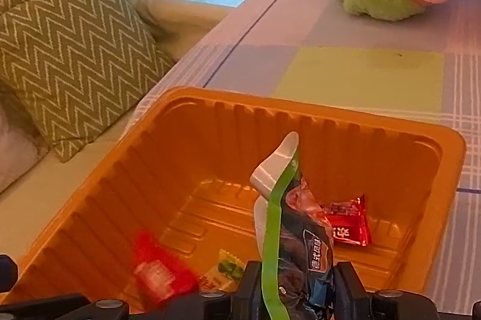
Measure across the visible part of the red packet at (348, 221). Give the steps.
Real size ≈ 2.9 cm
Edge pixels: (343, 201), (354, 244)
Apparent size = √((354 − 343)² + (244 − 201)²) = 44 px
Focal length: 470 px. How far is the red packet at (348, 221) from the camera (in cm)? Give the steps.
Distance from the camera = focal length × real size / apparent size = 470 × 2.9 / 44 = 31.0 cm
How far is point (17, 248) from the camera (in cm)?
79.3
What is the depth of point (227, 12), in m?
1.011
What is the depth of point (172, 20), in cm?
108.8
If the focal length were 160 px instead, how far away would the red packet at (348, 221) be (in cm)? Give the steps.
Distance from the camera = focal length × real size / apparent size = 160 × 2.9 / 44 = 10.5 cm
